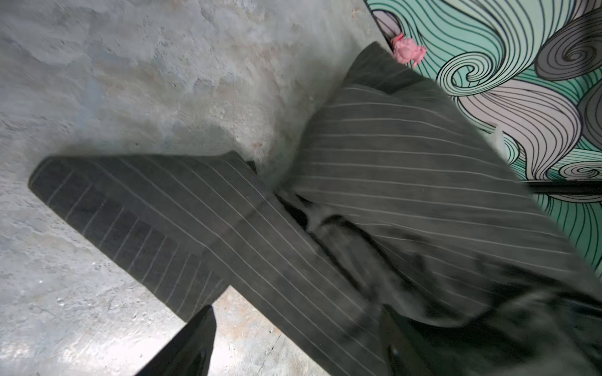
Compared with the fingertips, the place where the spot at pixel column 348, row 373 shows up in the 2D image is lower.
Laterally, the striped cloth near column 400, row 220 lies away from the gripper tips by 3.9 inches right.
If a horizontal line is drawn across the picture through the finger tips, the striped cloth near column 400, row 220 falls above it.
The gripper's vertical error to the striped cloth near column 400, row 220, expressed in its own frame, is 1.0 inches down.
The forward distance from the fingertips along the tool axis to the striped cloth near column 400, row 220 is 4.1 inches.
